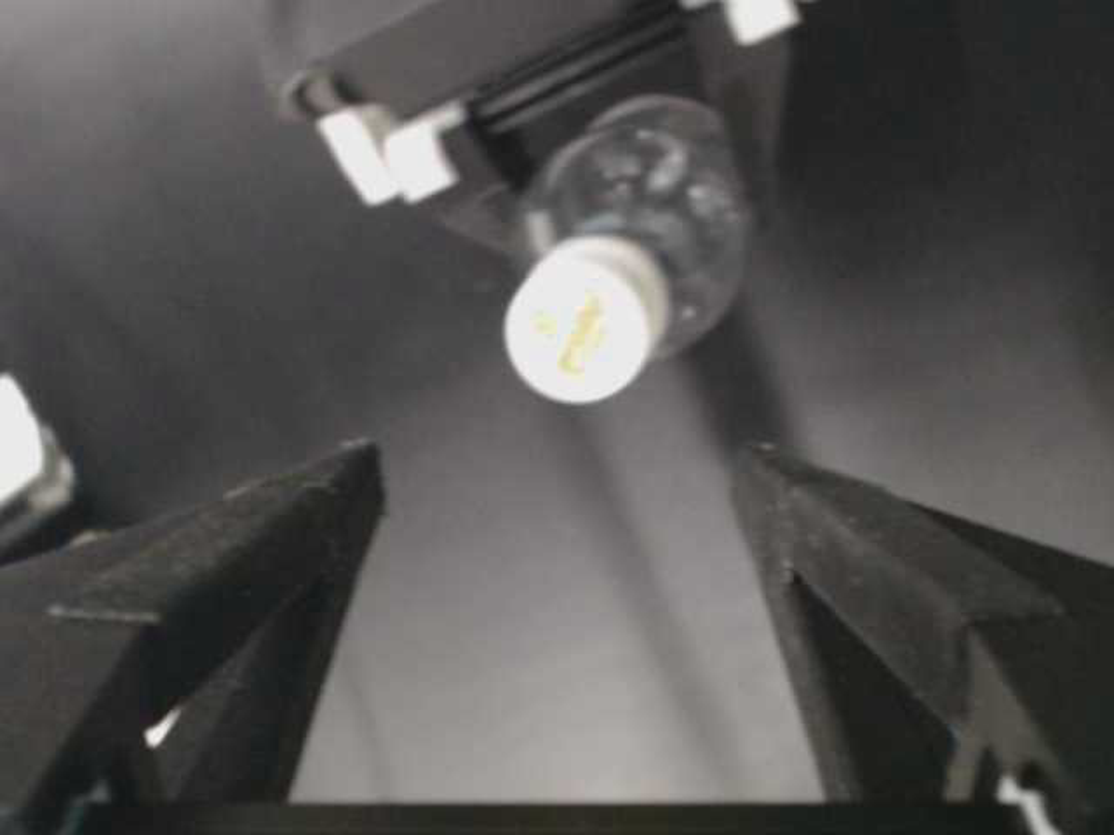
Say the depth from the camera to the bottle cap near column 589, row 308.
Somewhere near 23.6 cm.
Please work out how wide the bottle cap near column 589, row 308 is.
Maybe 3.1 cm.
